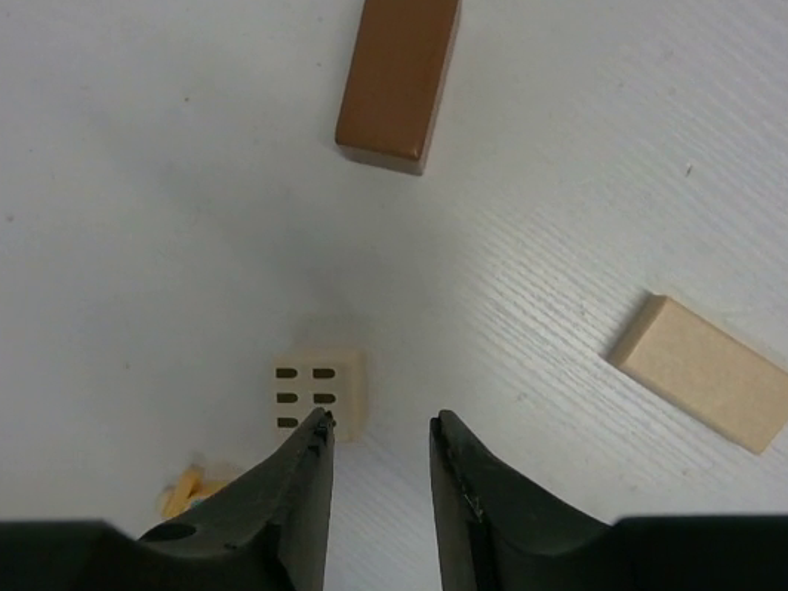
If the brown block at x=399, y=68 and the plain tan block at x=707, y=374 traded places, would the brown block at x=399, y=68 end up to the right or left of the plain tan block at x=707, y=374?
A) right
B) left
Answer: A) right
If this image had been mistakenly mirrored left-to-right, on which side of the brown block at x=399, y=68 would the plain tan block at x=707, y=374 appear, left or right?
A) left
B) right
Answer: A) left
